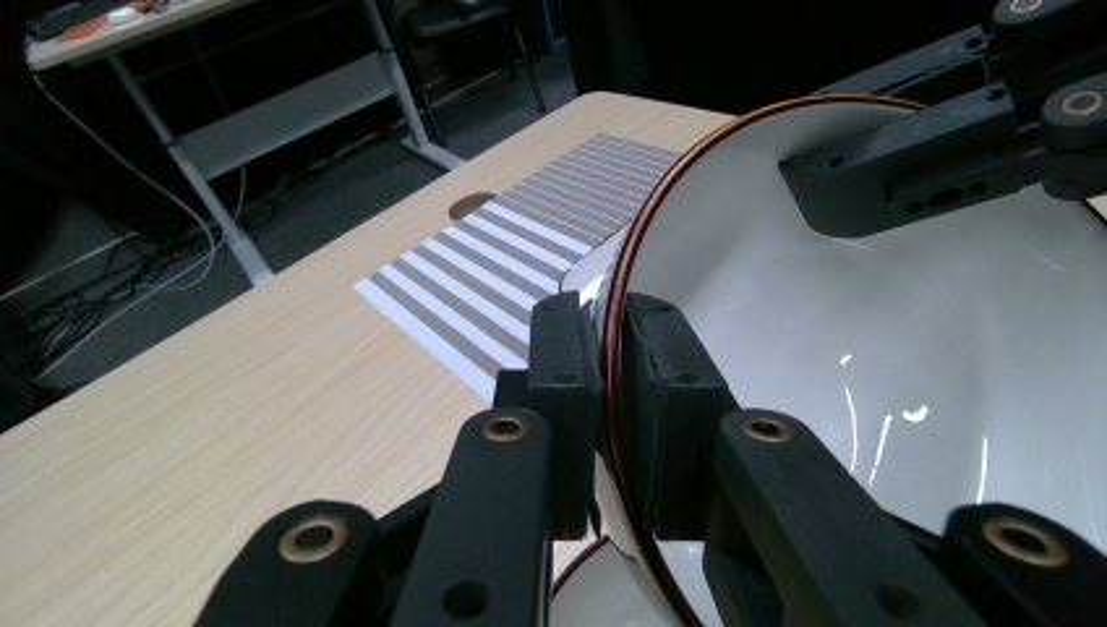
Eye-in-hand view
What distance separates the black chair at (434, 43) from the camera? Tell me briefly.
Depth: 212.4 centimeters.
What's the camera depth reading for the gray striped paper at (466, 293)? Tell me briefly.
Approximately 44.0 centimeters.
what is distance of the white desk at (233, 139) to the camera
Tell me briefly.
Roughly 180.3 centimeters from the viewpoint.
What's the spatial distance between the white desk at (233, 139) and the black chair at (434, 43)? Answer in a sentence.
I get 80.6 centimeters.
